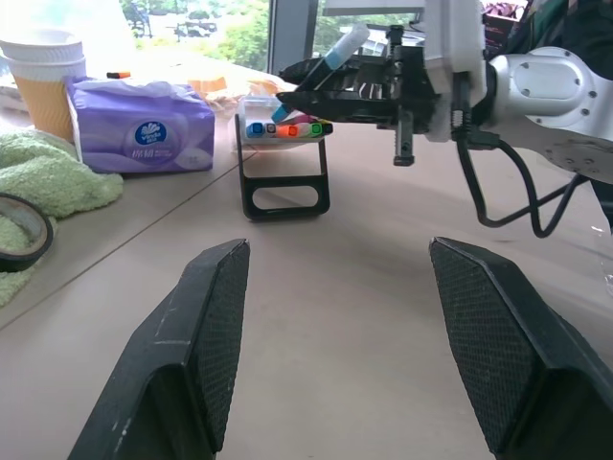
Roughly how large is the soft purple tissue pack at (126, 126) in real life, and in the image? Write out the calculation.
True span ≈ 11.8 cm
Endpoints: (73, 126), (214, 126)
Apparent span = 214 − 73 = 141 px
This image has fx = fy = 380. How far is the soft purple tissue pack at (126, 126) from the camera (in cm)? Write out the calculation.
Distance = focal length × true span / apparent span = 380 × 11.8 / 141 = 31.8 cm
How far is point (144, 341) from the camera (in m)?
0.06
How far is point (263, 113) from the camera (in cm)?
31.4
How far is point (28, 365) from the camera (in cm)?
19.9
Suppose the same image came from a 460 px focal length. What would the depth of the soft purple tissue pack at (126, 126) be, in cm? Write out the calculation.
Distance = focal length × true span / apparent span = 460 × 11.8 / 141 = 38.5 cm
